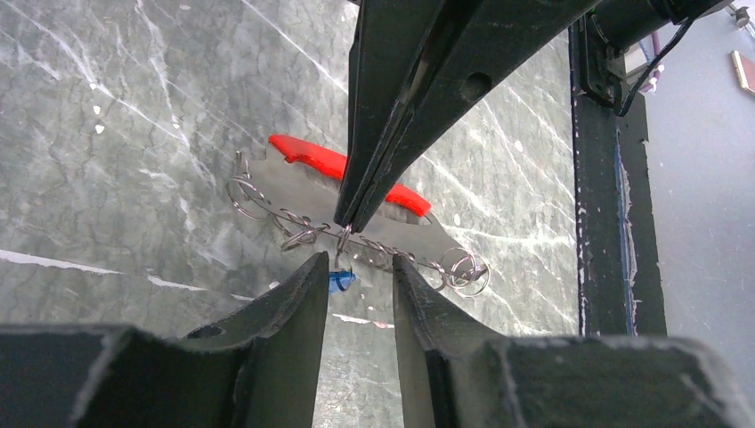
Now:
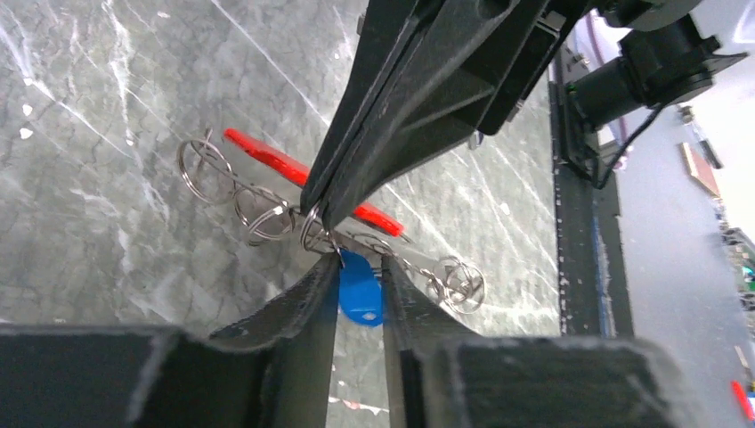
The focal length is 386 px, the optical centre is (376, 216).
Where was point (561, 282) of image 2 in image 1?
[578, 211]
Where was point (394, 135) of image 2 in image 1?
moved
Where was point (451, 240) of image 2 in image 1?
[464, 181]
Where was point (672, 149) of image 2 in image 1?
[719, 60]
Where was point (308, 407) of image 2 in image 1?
on the gripper
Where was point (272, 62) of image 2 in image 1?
[284, 35]
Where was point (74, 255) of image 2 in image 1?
[150, 220]
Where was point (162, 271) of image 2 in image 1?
[217, 228]
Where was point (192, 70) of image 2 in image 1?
[216, 55]
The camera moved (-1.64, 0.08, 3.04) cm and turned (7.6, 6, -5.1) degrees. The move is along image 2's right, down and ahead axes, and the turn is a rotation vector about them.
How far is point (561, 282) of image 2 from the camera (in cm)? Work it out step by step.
Same point in image 1: (578, 211)
Lens distortion: small
Without the rotation = (578, 211) rotated by (-7.6, -6, 5.1) degrees = (528, 277)
Disparity in x = 528 - 561 = -33 px
Pixels from centre = 528 - 376 = 152 px
Depth = (focal length * move right - pixels from centre * move ahead) / disparity = (386 * (-1.64) - 152 * 3.04) / (-33) = (-633.04 - 462.08) / (-33) = -1095.12 / (-33) = 33.2 cm
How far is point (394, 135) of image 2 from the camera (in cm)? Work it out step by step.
Same point in image 1: it moved, so can't triangulate
Estimated depth ≈ 11.8 cm
